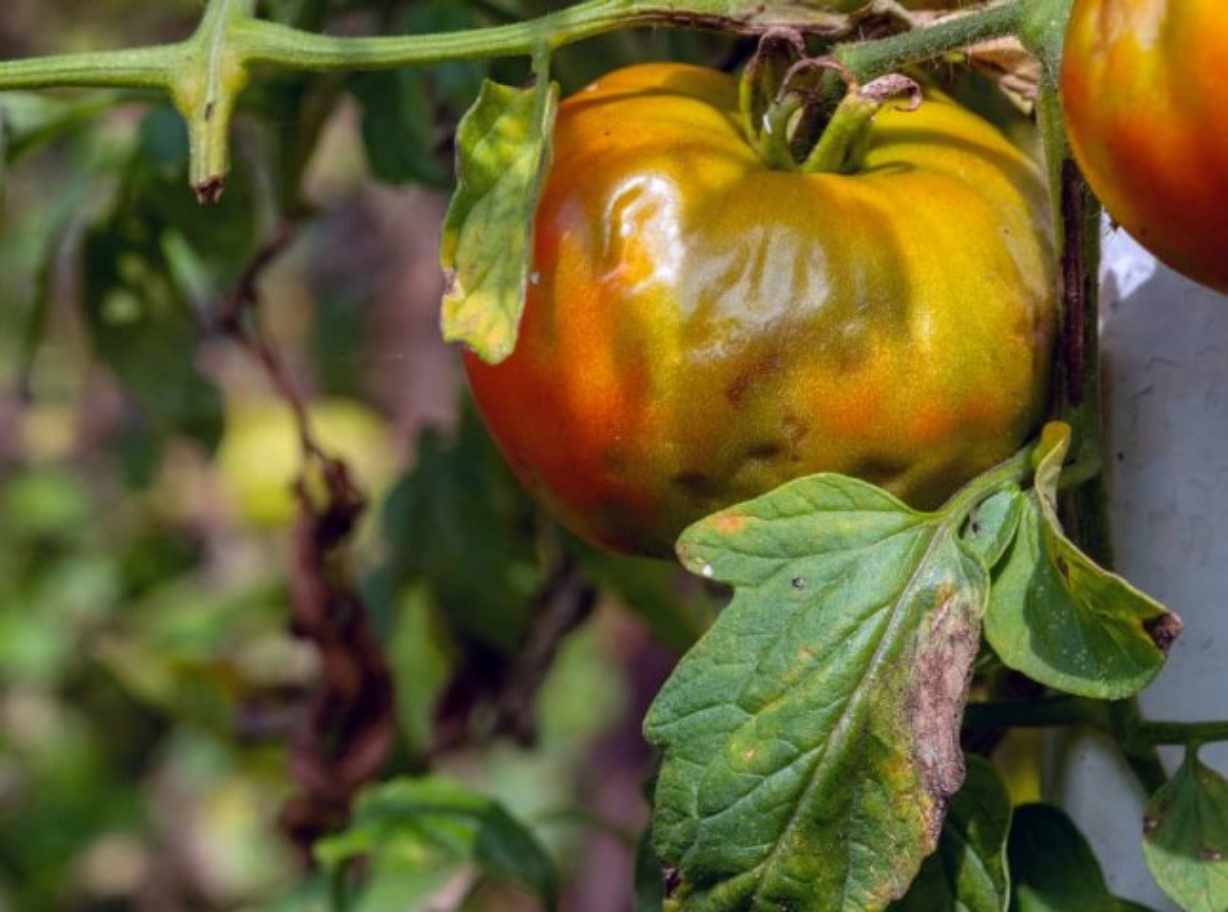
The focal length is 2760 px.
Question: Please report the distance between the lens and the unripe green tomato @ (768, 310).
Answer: It's 38.4 cm away.

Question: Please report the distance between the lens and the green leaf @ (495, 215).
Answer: It's 38.4 cm away.

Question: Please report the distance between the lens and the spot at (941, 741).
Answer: It's 37.2 cm away.

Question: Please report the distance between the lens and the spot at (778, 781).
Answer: It's 37.5 cm away.

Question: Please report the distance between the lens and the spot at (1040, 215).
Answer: It's 40.3 cm away.

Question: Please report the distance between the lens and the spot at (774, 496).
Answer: It's 38.3 cm away.

